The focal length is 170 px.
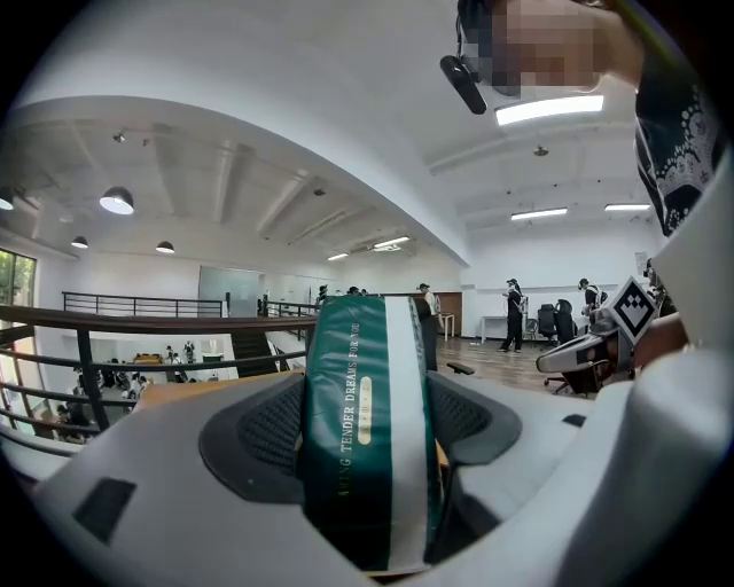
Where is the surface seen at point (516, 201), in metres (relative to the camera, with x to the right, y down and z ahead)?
(3.476, -2.055, 2.954)

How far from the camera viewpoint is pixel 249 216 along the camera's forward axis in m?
4.508

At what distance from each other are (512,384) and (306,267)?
6.494 m

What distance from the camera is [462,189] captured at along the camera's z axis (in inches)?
123.06

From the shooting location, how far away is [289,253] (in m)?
6.096

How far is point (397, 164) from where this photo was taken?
6.368ft

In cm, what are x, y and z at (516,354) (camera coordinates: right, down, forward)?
(310.0, 132.8, 275.5)

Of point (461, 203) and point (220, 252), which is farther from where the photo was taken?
point (220, 252)

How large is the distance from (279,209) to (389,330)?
5.032 metres

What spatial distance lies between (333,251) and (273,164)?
3.912 m

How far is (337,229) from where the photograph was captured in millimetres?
5360

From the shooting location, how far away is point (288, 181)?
10.682 ft

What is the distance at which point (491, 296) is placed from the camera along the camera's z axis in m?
4.142

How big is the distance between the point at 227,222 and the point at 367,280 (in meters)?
5.442

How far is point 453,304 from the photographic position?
496.4 centimetres

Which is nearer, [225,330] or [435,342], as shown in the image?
[225,330]

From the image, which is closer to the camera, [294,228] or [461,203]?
[461,203]
